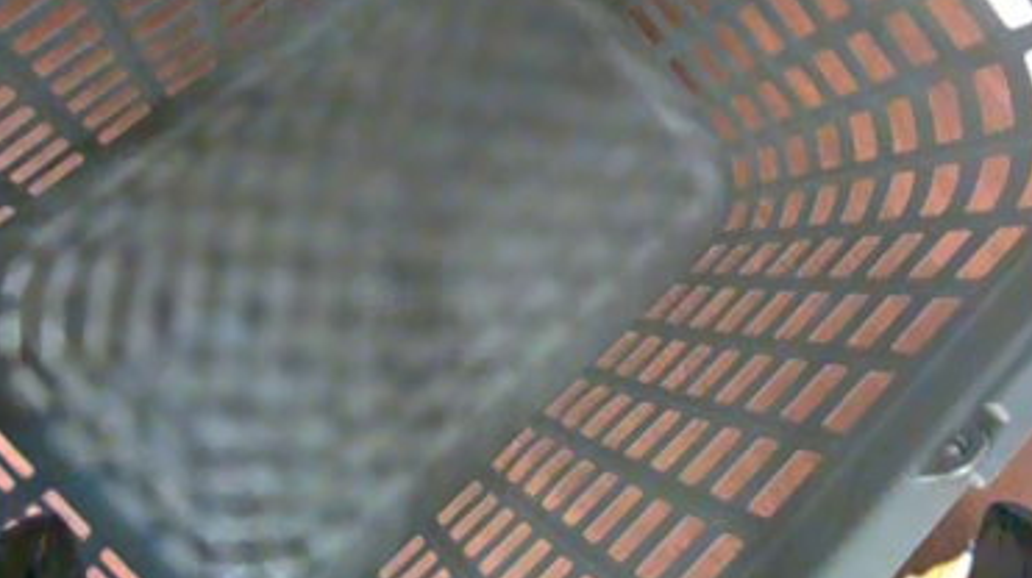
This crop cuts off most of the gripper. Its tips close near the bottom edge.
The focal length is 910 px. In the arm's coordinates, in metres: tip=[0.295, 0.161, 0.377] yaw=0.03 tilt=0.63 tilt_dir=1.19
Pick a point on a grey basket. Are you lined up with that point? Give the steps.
Grey basket: pixel (435, 170)
Going straight down, the gripper lands at: (322, 391)
Offset right in the picture ≈ 0.053 m
Offset up in the picture ≈ 0.112 m
Picture right, in the arm's axes = (cos(yaw), sin(yaw)) = (cos(0.03), sin(0.03)) = (1.000, 0.030)
Picture up, in the arm's axes = (-sin(yaw), cos(yaw)) = (-0.030, 1.000)
Move = offset right × picture right + offset up × picture up = 0.053 × (1.000, 0.030) + 0.112 × (-0.030, 1.000) = (0.050, 0.114) m
New position = tip + move = (0.295, 0.161) + (0.050, 0.114) = (0.345, 0.275) m
Distance to move = √(0.050² + 0.114²) = 0.124 m
Lined up (within 0.02 m)? 0.124 ≥ 0.02, so no
